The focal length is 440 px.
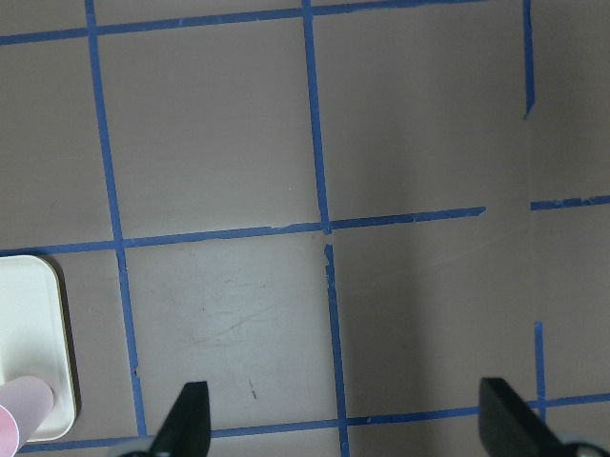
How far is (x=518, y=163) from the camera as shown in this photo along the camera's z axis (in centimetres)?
50.7

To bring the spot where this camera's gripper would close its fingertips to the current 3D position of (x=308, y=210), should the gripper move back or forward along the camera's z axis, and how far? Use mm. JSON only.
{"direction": "forward", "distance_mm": 350}

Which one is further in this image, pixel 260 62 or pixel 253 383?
pixel 253 383

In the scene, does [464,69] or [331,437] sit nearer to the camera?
[464,69]

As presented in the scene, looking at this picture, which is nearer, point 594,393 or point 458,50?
point 458,50

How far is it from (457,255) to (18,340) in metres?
0.52

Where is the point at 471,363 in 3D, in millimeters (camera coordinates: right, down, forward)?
(195, 159, 528)

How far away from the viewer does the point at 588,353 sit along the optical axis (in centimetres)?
52.8

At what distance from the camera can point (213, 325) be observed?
1.713 feet

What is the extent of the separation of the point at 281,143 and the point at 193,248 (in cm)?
16.0

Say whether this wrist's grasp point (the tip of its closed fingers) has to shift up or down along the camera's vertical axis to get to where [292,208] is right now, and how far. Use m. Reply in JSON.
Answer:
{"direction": "up", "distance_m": 0.083}

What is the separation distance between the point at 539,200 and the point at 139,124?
467mm

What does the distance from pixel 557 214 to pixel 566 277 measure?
76 mm

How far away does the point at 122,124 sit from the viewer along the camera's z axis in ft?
1.64

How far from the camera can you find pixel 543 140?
19.89 inches

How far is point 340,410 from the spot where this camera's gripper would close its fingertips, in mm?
406

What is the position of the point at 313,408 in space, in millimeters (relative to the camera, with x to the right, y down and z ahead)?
(6, 215, 532)

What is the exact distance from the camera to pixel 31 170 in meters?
0.51

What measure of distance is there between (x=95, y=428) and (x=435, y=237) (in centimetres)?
46.6

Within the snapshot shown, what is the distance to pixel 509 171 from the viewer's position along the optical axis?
508 millimetres

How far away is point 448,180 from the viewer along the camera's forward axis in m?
0.51

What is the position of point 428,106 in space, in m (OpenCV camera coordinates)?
(0.137, -0.141, 0.501)

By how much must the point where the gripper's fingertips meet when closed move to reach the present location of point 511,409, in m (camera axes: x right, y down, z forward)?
(0.044, -0.007, -0.037)

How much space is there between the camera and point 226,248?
514 mm

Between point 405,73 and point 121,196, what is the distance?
352 mm
